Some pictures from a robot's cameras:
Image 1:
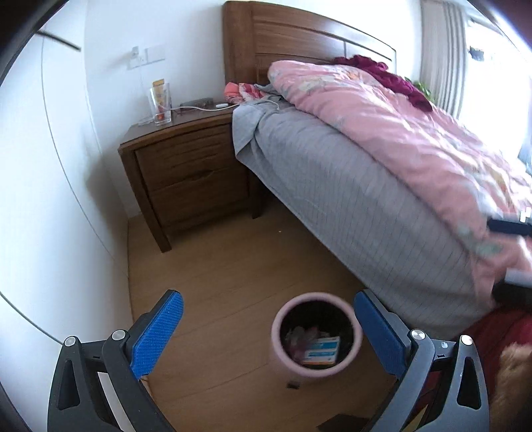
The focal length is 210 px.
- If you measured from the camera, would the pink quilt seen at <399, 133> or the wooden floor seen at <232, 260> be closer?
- the pink quilt
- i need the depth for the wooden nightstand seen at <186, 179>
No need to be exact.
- about 26 inches
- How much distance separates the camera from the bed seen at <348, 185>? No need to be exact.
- about 15 inches
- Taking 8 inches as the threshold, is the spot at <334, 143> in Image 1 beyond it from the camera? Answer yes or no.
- yes
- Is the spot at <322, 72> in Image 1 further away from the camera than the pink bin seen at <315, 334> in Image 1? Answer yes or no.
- yes
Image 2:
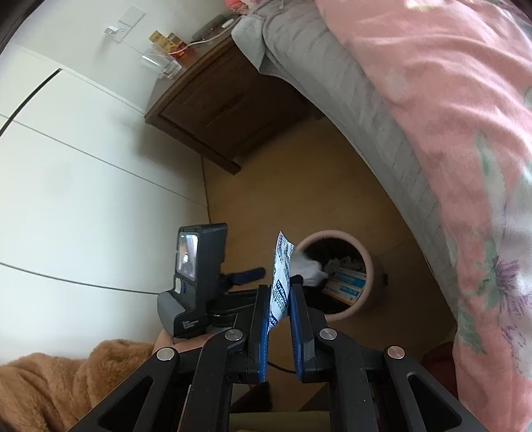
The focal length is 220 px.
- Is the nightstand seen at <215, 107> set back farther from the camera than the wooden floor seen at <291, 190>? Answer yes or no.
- no
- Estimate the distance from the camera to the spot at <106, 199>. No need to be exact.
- about 22 inches
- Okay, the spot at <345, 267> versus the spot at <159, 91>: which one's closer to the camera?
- the spot at <345, 267>
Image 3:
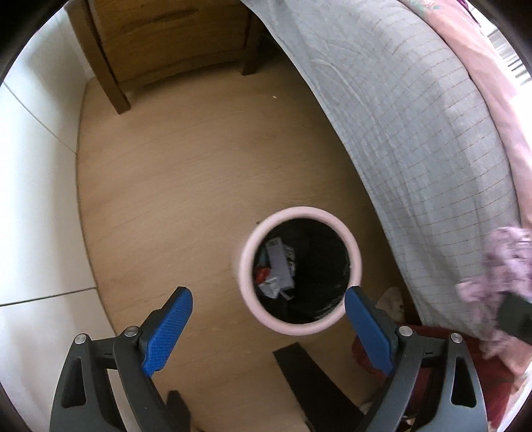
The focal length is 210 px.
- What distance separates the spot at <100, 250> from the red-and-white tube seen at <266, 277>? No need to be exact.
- about 18 inches
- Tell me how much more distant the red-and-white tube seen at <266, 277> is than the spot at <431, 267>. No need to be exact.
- about 5 inches
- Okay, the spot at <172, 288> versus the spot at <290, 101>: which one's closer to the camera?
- the spot at <172, 288>
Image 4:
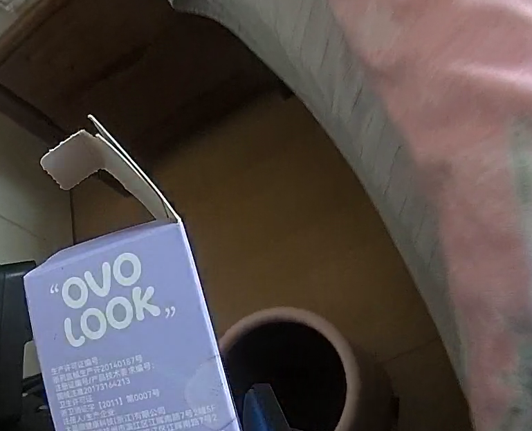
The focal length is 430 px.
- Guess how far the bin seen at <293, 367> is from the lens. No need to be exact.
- about 22 inches
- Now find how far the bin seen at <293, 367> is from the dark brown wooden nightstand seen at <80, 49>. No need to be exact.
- about 25 inches
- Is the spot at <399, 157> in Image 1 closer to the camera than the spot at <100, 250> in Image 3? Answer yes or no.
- yes
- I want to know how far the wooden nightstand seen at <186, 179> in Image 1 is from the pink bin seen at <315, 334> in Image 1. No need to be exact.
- about 25 inches
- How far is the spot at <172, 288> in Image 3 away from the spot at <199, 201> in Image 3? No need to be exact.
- about 9 inches
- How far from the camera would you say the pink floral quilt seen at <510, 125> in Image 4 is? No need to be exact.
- about 4 inches
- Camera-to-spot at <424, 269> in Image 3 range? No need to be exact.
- about 10 inches
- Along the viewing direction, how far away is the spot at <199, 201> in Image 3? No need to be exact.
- about 19 inches
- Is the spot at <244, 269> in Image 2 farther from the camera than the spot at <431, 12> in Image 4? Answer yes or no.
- yes
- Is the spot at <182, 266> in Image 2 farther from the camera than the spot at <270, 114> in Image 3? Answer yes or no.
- no
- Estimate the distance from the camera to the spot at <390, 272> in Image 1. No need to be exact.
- about 14 inches
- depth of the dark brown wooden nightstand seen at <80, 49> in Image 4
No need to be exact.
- about 26 inches
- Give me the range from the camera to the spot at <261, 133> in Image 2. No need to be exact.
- about 33 inches
